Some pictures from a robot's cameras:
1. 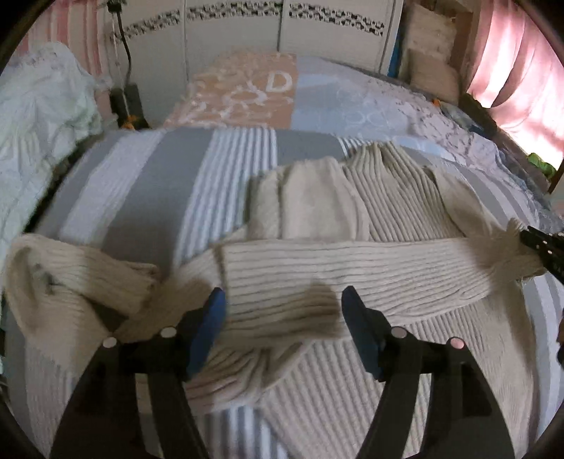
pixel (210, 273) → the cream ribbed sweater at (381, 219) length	16 cm
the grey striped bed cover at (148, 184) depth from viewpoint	21 cm
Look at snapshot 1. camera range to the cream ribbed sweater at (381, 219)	19 cm
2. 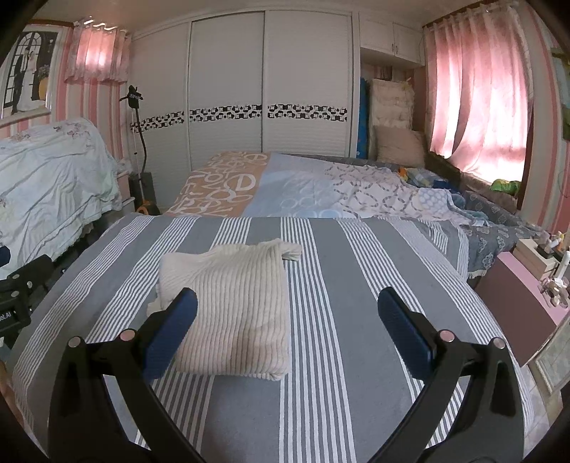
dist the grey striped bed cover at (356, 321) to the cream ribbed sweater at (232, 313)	20 cm
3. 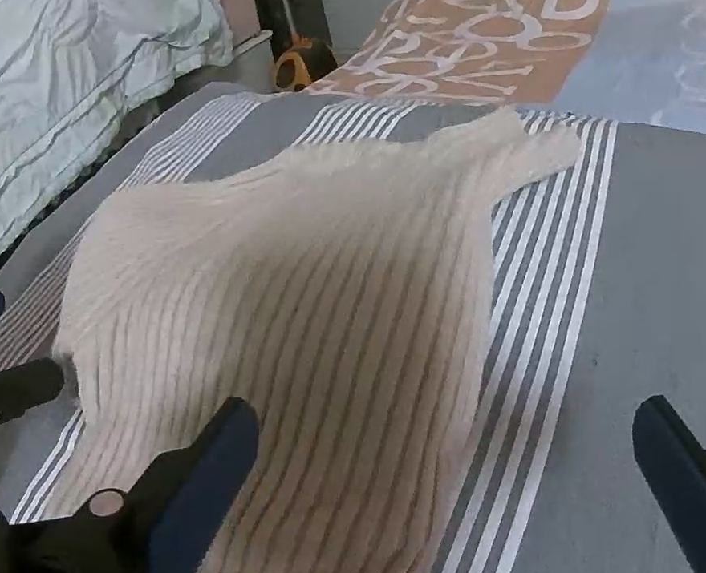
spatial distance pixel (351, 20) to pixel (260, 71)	62 cm
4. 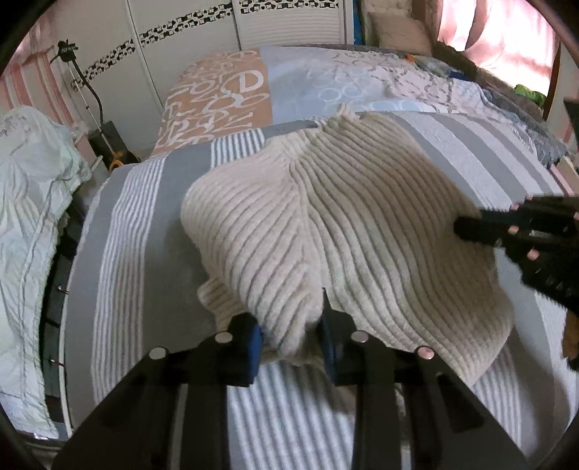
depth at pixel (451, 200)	14 cm
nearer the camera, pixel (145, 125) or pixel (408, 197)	Pixel (408, 197)
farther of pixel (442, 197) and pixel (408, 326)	Pixel (442, 197)
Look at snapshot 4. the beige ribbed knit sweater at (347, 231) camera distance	14 cm
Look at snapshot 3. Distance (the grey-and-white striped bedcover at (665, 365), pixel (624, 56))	77 cm
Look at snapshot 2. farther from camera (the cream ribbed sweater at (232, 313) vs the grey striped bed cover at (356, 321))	The grey striped bed cover
